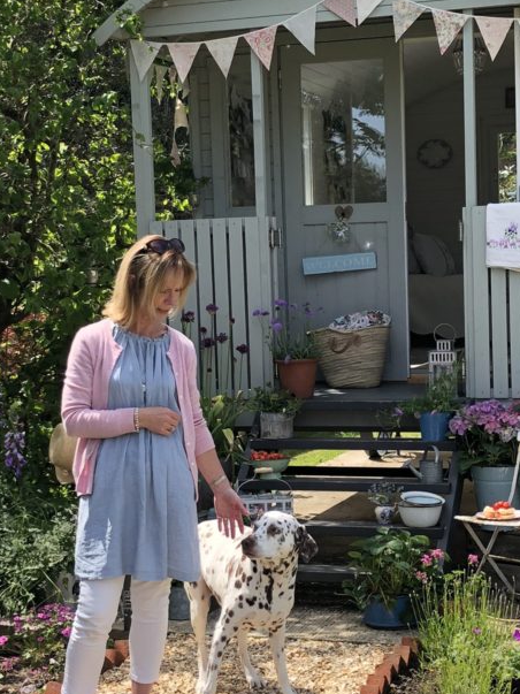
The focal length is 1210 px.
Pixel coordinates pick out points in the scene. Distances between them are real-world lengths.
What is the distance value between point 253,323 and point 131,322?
3.85 metres

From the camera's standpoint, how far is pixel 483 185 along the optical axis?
11194 millimetres

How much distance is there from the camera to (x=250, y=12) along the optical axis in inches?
315

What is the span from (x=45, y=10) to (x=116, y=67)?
4901 millimetres

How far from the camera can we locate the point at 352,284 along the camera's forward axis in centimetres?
888

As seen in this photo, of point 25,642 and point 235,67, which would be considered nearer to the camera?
point 25,642

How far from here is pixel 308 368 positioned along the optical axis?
8.02 meters

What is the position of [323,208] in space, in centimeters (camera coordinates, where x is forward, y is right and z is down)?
(891, 47, -101)

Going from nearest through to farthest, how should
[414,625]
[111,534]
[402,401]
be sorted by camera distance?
[111,534] → [414,625] → [402,401]

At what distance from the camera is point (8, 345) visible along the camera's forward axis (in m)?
9.11

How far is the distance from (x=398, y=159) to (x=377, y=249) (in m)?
0.66

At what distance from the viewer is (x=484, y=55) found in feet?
31.7

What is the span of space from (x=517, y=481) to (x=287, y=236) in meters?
2.86

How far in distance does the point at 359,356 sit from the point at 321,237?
107cm

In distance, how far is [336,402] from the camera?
786cm

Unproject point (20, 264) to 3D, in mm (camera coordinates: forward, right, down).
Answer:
(8197, -1606, -554)

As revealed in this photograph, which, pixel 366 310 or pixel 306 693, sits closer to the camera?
pixel 306 693

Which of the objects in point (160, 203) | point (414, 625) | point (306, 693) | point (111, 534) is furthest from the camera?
point (160, 203)

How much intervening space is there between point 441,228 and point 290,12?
430 centimetres

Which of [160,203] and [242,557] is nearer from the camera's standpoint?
[242,557]

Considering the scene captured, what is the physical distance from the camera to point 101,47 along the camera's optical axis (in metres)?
8.53

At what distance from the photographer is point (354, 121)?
8986mm

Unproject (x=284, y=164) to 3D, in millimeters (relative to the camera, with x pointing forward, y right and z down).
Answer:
(8989, 183, -1347)
